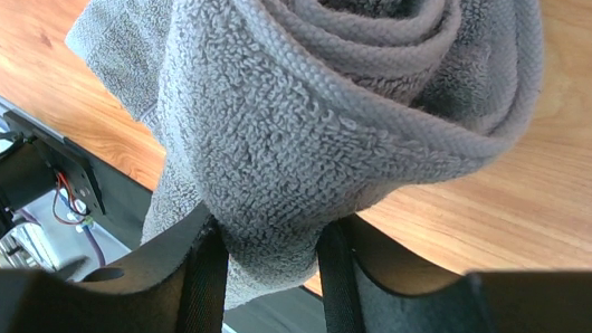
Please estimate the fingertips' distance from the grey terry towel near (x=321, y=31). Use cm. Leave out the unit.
7.5
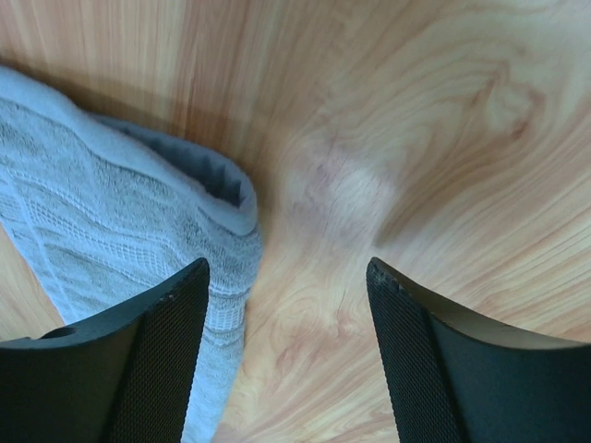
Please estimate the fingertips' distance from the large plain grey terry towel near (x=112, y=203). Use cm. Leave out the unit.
8.9
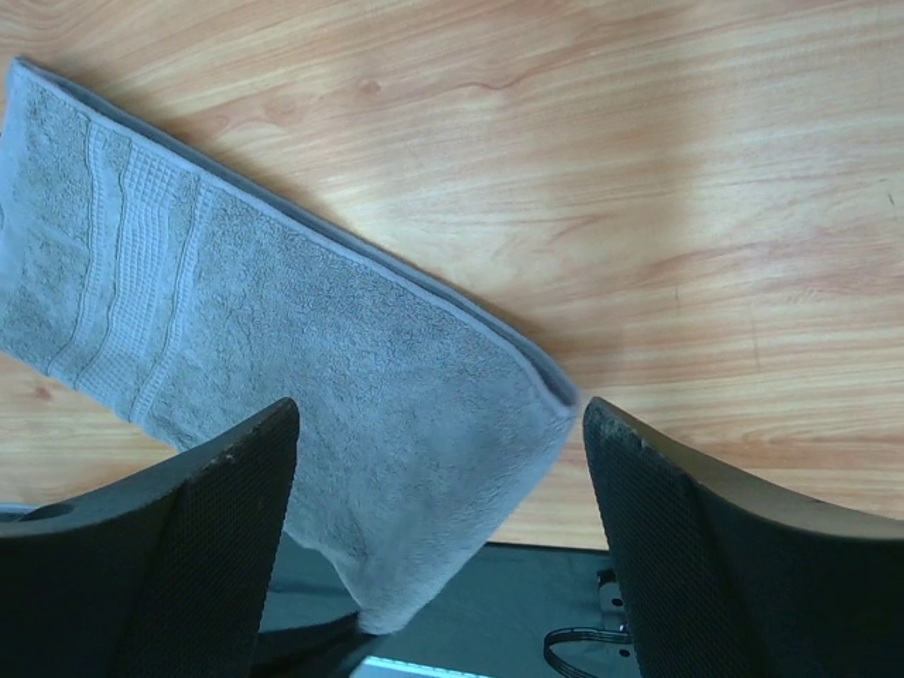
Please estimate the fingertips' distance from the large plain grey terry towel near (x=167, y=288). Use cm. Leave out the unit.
23.0
